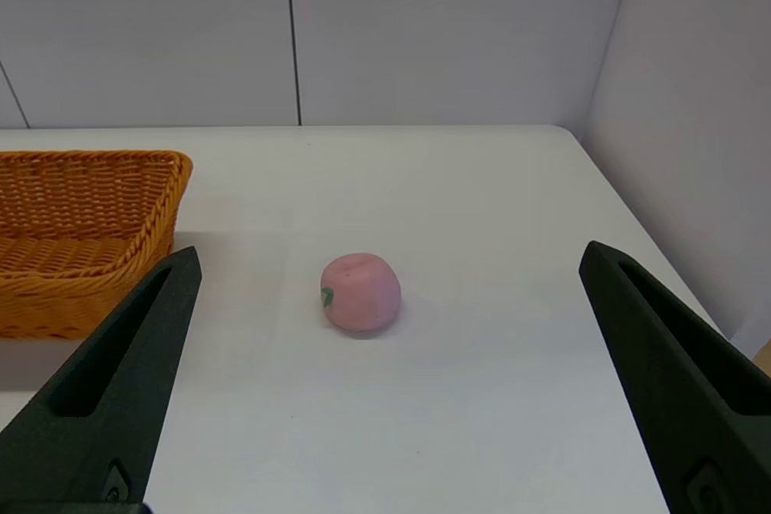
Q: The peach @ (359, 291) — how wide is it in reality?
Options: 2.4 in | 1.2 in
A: 2.4 in
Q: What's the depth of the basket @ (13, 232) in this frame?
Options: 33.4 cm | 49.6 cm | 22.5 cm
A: 49.6 cm
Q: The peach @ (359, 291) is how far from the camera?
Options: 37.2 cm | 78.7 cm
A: 37.2 cm
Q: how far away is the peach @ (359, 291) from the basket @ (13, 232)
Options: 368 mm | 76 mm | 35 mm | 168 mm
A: 368 mm
